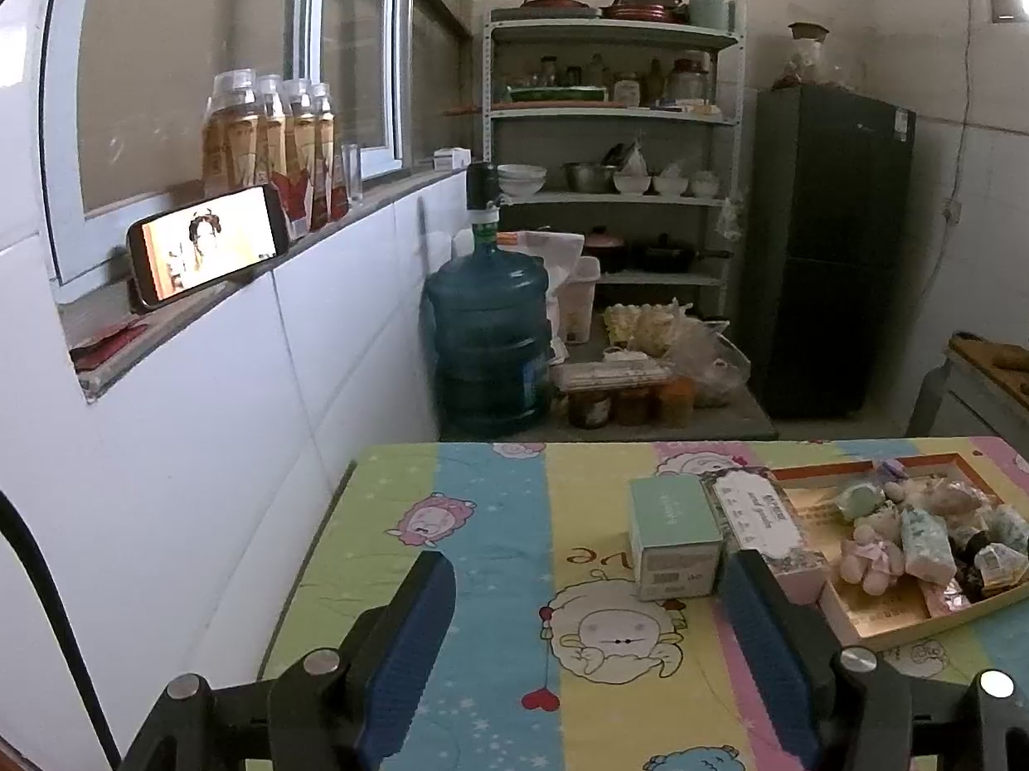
- If this photo were printed across a two-page spread, which page would the lit phone be on, right or left?
- left
- Which way should the lit phone be pushed to move it toward the middle of the photo, right or left?
- right
